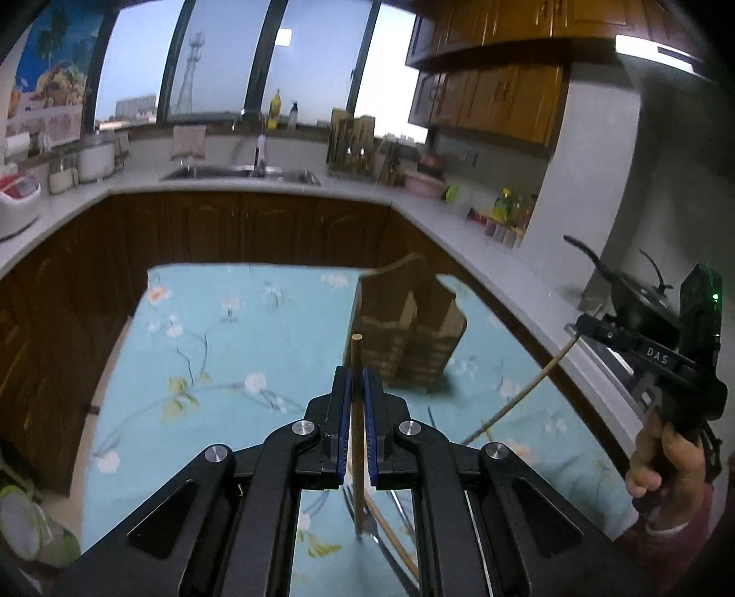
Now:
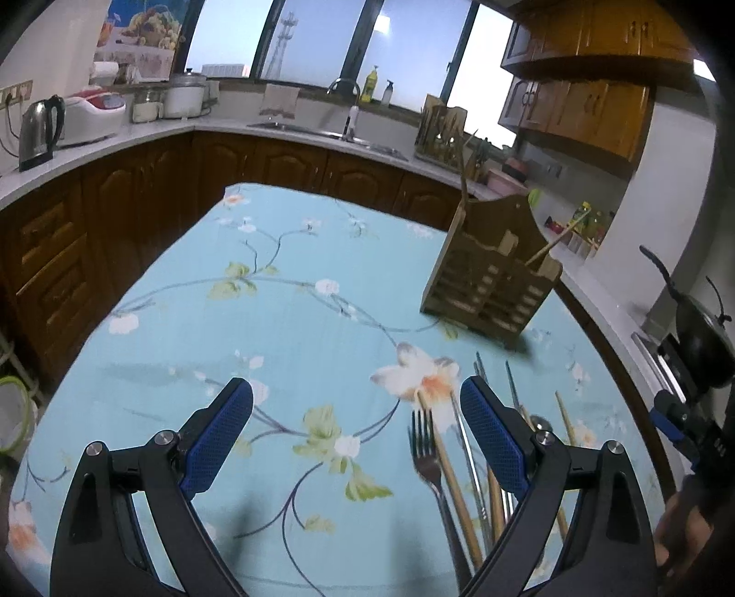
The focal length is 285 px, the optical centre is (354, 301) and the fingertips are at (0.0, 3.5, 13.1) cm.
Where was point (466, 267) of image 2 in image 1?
[372, 343]
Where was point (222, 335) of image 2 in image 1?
[185, 455]
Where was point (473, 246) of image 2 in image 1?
[375, 329]
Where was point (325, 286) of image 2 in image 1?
[253, 382]
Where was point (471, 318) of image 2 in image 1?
[389, 379]
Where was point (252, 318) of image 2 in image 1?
[202, 433]
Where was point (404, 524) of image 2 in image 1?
[357, 566]
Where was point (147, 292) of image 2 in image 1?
[114, 428]
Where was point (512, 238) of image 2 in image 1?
[412, 306]
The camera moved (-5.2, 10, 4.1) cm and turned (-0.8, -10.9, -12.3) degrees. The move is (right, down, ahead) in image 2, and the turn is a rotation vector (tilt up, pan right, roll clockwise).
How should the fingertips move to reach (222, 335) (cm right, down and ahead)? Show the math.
Match in image 1: (185, 455)
Lens distortion: too large to triangulate
Estimated depth ≈ 24.0 cm
Right of the camera ≈ -12.1 cm
Down from the camera ≈ 3.1 cm
Offset = (right, down, depth) - fingertips = (-12.1, 3.1, 24.0) - (0.0, 3.5, 13.1) = (-12.1, -0.4, 10.9) cm
Between the fingers? no
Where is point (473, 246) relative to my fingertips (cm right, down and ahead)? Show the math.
Match in image 1: (375, 329)
Lens distortion: small
Corrected for the turn = (375, 329) rotated by (0.8, 10.9, 12.3) degrees = (424, 336)
Disparity in y = 336 - 246 = 90 px
Pixels from centre = 336 - 301 = 35 px
Depth = (focal length × move down - pixels from centre × move ahead) / disparity = (285 × 10 - 35 × 4.1) / 90 = (2850 - 143.5) / 90 = 2706.5 / 90 = 30.1 cm
Right of the camera ≈ 13.7 cm
Down from the camera ≈ -6.3 cm
Offset = (right, down, depth) - fingertips = (13.7, -6.3, 30.1) - (0.0, 3.5, 13.1) = (13.7, -9.8, 17.0) cm
Between the fingers? no
